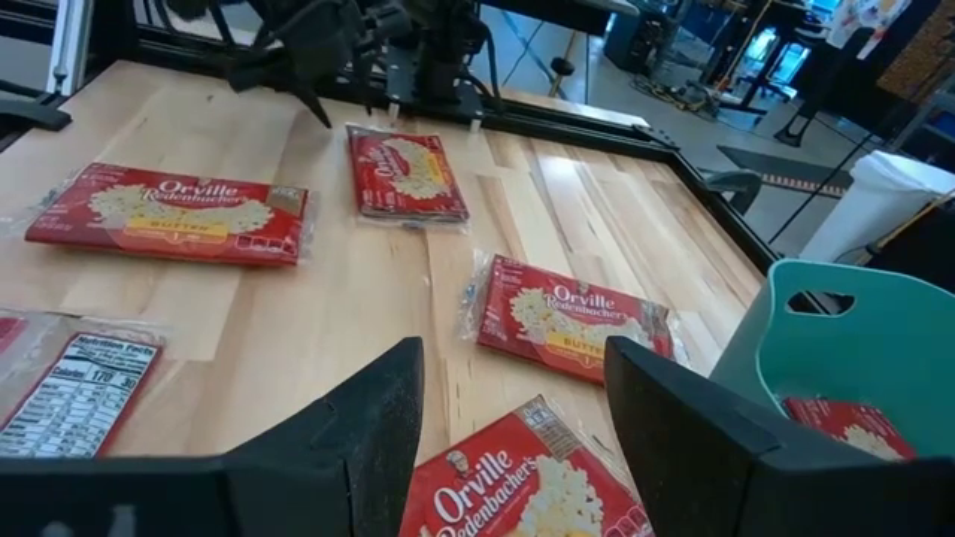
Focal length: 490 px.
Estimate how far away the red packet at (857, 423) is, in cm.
34.0
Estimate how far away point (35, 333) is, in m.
0.254
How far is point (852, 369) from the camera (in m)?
0.369
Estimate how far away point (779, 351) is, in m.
0.366
